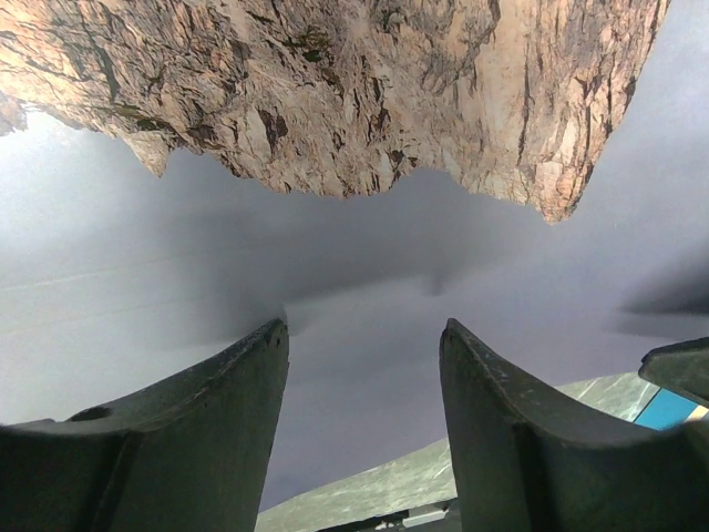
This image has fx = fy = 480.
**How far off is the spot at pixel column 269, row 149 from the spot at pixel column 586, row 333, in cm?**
About 15.8 centimetres

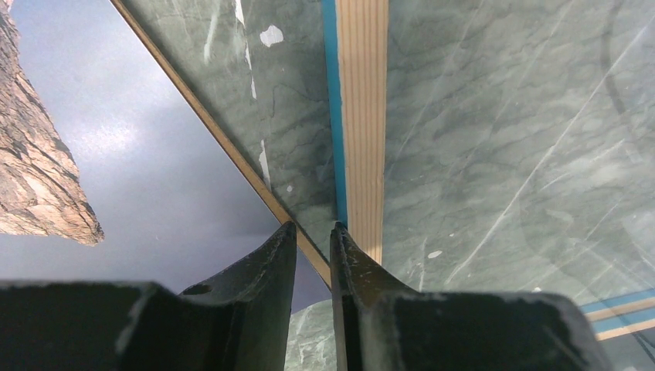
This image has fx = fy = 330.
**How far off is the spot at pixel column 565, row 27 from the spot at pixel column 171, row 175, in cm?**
About 15.8 centimetres

